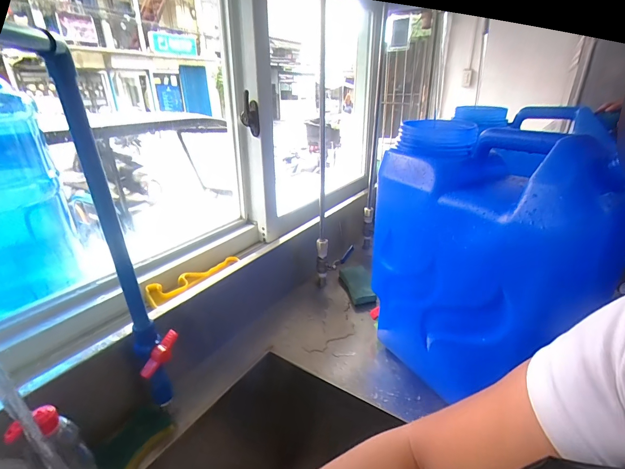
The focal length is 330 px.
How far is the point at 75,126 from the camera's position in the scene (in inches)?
13.90

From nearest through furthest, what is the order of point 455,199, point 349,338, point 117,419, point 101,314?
point 455,199, point 117,419, point 101,314, point 349,338

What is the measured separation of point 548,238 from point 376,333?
433mm

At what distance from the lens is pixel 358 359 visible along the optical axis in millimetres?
646

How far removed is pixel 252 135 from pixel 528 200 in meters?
0.54

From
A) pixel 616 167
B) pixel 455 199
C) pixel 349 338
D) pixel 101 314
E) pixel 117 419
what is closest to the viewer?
pixel 616 167

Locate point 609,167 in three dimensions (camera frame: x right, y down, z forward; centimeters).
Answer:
(30.0, -6.8, 33.7)

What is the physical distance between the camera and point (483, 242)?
1.303 feet

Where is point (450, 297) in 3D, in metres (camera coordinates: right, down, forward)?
(0.188, 0.086, 0.455)

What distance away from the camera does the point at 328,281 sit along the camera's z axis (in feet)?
2.94

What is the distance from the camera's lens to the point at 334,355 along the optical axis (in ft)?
2.15

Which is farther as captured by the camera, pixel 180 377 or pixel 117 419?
pixel 180 377

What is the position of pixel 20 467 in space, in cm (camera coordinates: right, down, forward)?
(-34.2, 27.3, 39.0)

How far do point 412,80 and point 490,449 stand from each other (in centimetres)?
270.7

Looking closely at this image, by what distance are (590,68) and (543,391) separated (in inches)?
43.68

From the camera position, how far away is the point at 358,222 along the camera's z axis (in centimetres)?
104.5

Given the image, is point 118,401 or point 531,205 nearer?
point 531,205

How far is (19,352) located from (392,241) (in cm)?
56.8

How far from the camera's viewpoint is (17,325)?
1.574 ft

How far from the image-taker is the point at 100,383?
49.5 centimetres

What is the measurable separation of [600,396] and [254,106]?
66.8cm

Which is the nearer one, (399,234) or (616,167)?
(616,167)

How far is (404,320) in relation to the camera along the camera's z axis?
558mm
